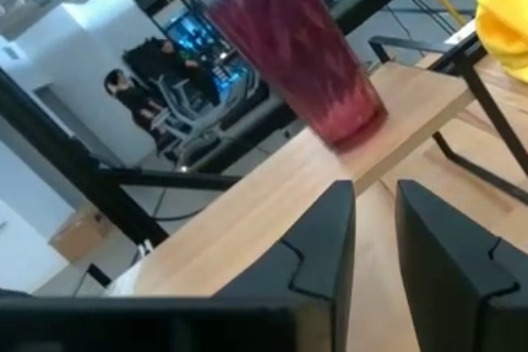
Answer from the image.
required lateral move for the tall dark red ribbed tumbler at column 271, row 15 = left
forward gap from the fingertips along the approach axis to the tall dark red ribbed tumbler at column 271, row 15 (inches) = 9.9
